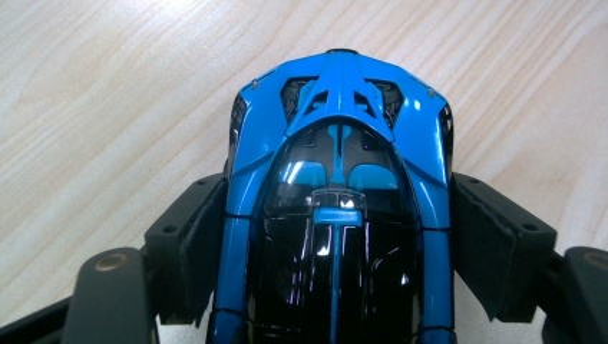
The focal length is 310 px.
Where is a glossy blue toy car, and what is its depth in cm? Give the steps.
Position in the image: (336, 264)
Opposite edges: (228, 195), (448, 195)
Size in the image = 448 - 228 = 220 px
Physical size ≈ 5.6 cm
Distance = focal length * physical size / size in the image = 310 * 5.6 / 220 = 7.9 cm
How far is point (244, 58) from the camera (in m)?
0.129
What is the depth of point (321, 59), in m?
0.090
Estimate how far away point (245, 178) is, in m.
0.082
